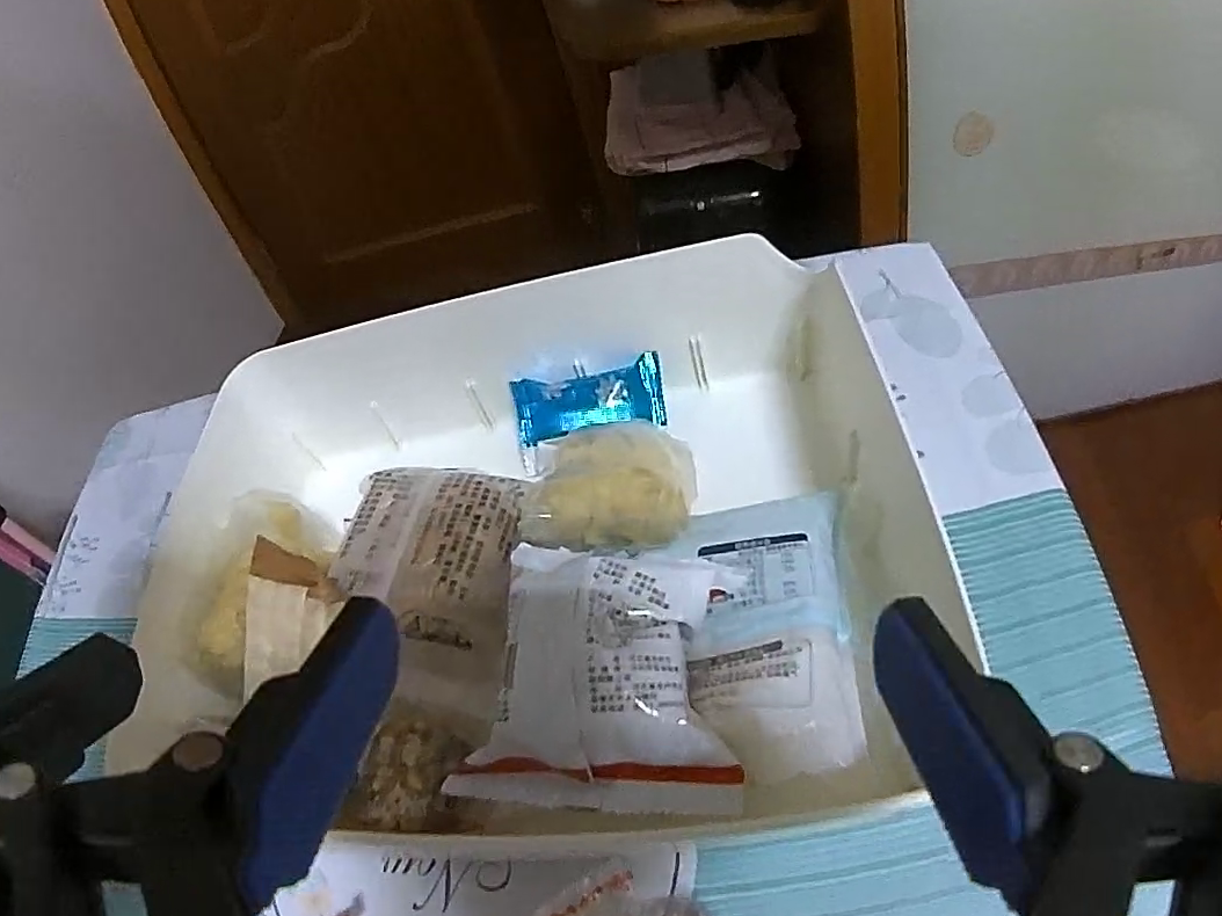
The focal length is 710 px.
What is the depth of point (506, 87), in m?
1.242
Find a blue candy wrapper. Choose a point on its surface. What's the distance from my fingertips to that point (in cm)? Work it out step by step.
Where the fingertips would meet: pixel (640, 608), depth ≈ 12.9 cm
Blue candy wrapper: pixel (630, 391), depth ≈ 34.8 cm
Ahead = object depth − fingertip depth = 34.8 − 12.9 = 21.9 cm
Right of the fingertips ≈ -0.3 cm
Down from the fingertips ≈ -4.7 cm
Distance = √(ahead² + right² + down²) = √(21.9² + (-0.3)² + (-4.7)²) = 22.4 cm
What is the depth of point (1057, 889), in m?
0.049
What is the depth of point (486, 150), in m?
1.341
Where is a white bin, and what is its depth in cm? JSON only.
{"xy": [778, 401], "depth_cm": 35.5}
